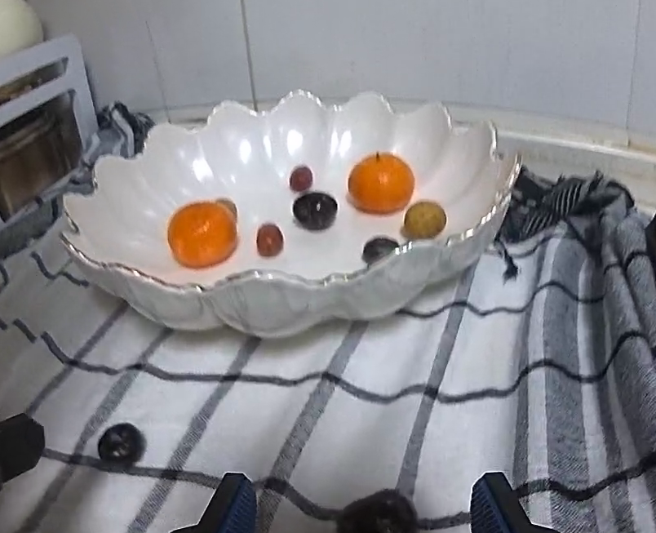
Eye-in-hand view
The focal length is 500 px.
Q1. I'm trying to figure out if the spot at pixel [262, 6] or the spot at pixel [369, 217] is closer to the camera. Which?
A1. The spot at pixel [369, 217] is nearer the lens.

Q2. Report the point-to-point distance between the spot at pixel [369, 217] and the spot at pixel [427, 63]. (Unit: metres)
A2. Straight line: 0.157 meters.

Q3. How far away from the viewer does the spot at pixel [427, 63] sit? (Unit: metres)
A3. About 0.399 meters from the camera.

